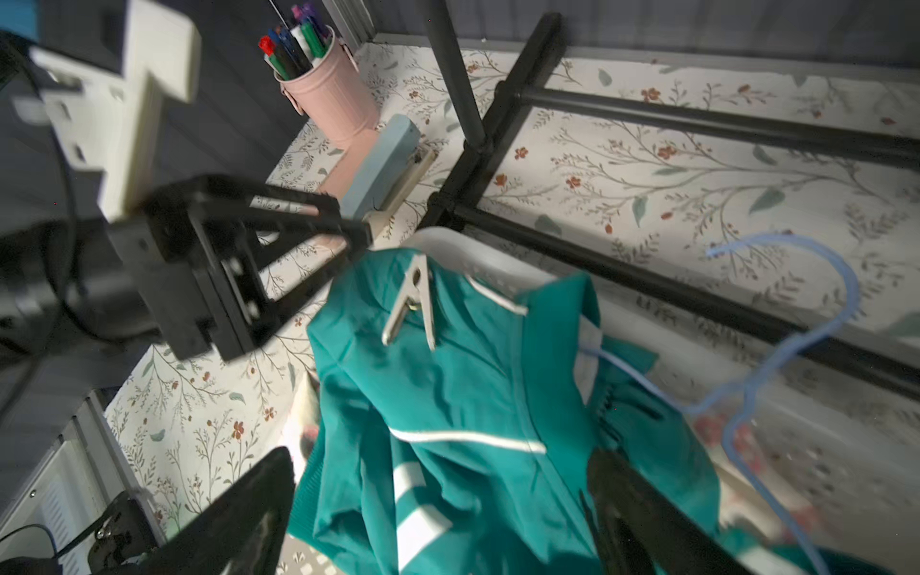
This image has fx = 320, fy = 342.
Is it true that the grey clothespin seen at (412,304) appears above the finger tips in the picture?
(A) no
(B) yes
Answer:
(B)
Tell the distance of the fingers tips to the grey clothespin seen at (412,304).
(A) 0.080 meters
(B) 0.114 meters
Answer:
(B)
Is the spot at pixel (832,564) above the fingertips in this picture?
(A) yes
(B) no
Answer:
(B)
